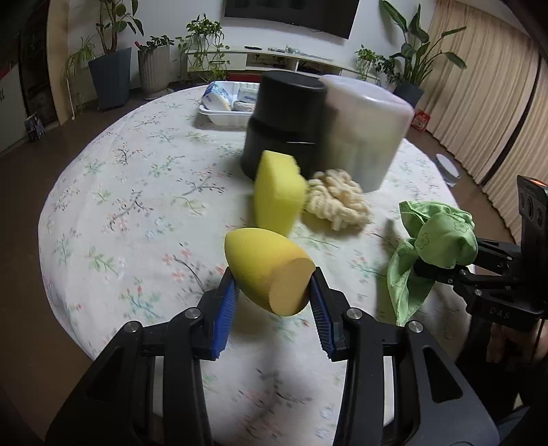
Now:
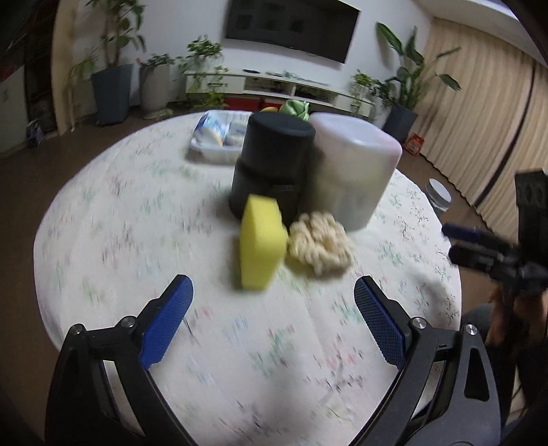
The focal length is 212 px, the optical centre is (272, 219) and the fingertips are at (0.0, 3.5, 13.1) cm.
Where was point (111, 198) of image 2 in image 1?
[118, 166]
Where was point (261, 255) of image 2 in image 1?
[279, 207]
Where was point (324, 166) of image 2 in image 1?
[337, 123]
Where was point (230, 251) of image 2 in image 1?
[245, 209]
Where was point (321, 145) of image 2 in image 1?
[334, 102]
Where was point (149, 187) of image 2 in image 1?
[157, 154]
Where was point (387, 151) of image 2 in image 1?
[399, 110]
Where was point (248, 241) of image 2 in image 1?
[265, 195]
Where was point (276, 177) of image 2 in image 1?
[291, 132]
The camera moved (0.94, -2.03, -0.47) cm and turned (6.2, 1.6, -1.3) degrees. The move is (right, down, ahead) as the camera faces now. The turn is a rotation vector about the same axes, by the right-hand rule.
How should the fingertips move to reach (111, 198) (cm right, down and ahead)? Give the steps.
Match in image 1: (118, 166)
Lens distortion: too large to triangulate
Estimated depth ≈ 21.8 cm
Right of the camera ≈ -21.1 cm
Down from the camera ≈ -2.8 cm
From the fingertips = (right, down, depth) − fingertips = (-21.1, -2.8, 21.8) − (0.0, 3.5, 13.1) = (-21.1, -6.3, 8.7) cm
Is that point where the fingertips would close? no
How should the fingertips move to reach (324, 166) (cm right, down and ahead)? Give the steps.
Match in image 1: (337, 123)
Lens distortion: too large to triangulate
Estimated depth ≈ 20.8 cm
Right of the camera ≈ 5.3 cm
Down from the camera ≈ -5.4 cm
From the fingertips = (right, down, depth) − fingertips = (5.3, -5.4, 20.8) − (0.0, 3.5, 13.1) = (5.3, -8.9, 7.7) cm
Is that point where the fingertips would close? no
